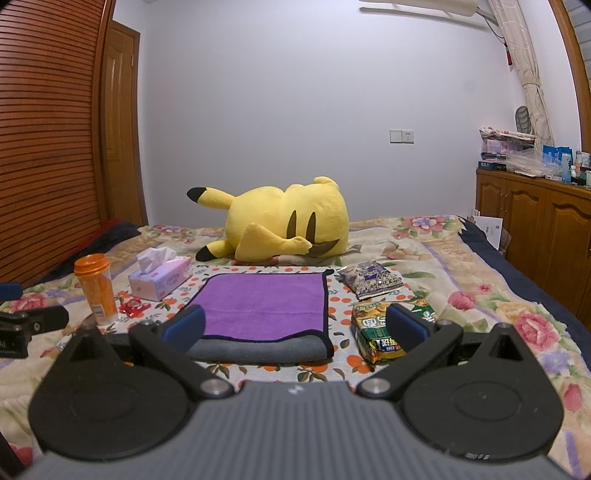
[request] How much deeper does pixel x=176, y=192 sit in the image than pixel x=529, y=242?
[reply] 0.91 meters
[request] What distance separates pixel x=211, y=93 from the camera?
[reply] 1.72 meters
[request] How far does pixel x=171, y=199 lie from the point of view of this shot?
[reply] 2.00 meters
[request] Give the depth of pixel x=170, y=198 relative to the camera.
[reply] 2.00 meters
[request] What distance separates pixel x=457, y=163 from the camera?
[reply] 1.66 meters
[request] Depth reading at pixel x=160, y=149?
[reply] 1.89 meters
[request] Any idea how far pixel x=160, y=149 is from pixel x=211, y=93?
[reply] 0.60 meters
